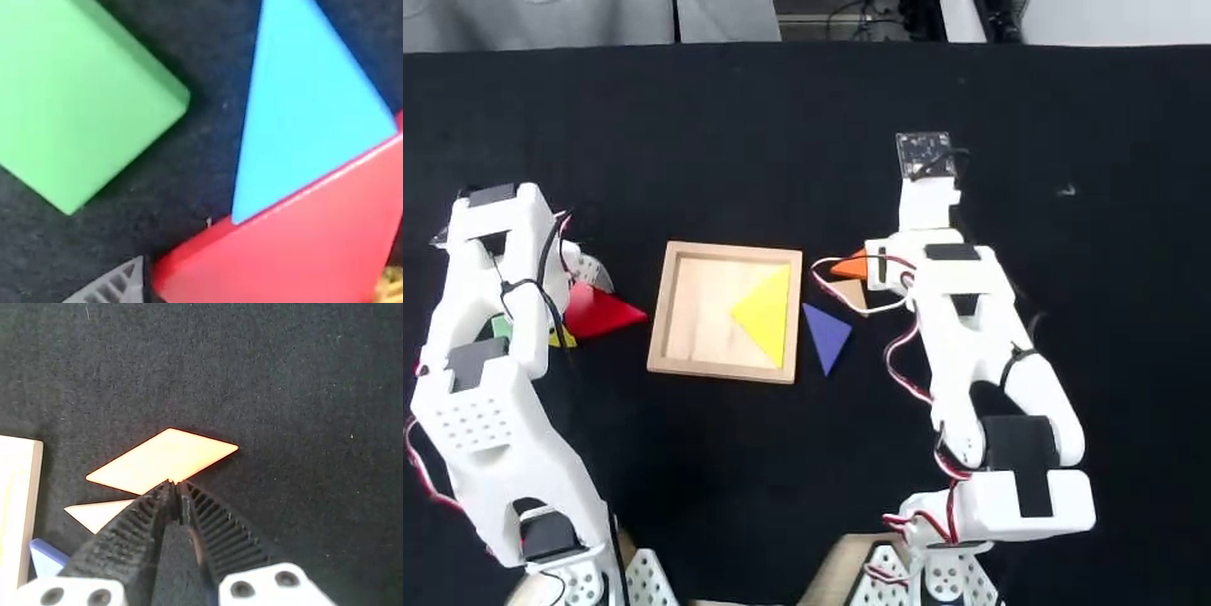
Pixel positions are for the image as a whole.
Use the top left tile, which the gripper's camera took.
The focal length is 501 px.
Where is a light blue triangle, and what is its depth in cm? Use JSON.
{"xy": [303, 91], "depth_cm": 8.0}
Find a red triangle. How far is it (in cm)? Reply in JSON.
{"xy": [287, 257], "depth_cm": 10.0}
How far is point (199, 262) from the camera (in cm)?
10.5
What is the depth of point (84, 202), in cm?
9.8
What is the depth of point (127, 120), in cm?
8.5
